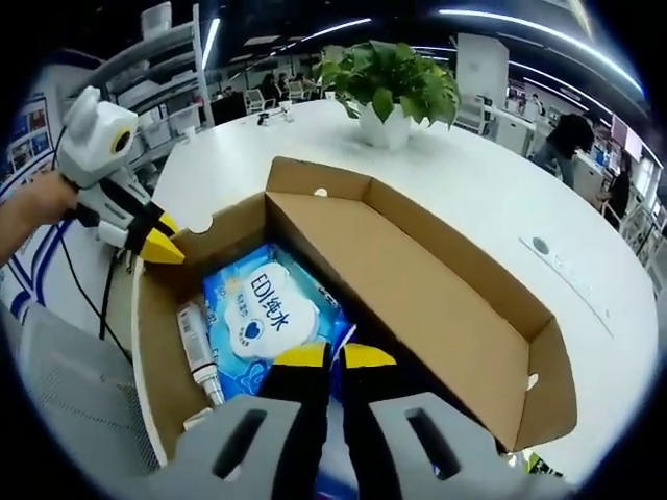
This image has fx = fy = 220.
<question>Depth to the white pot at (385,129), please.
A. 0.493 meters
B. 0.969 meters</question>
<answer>A</answer>
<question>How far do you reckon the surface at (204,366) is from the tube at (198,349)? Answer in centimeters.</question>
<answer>1.8 centimeters.</answer>
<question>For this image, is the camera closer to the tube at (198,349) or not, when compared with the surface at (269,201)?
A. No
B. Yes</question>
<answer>B</answer>
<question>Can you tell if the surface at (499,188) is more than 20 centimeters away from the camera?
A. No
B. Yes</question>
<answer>B</answer>
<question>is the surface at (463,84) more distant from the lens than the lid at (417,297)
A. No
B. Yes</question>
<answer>B</answer>
